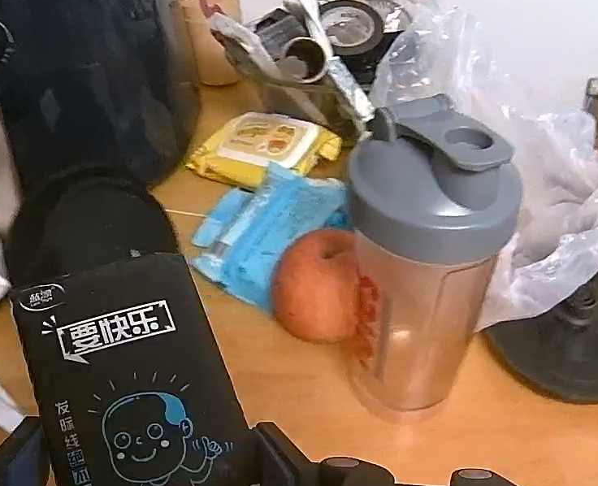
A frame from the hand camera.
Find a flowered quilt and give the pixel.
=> flowered quilt not visible
At which pixel can you see the table, and how far away, in mm?
=> <322, 373>, 420 millimeters
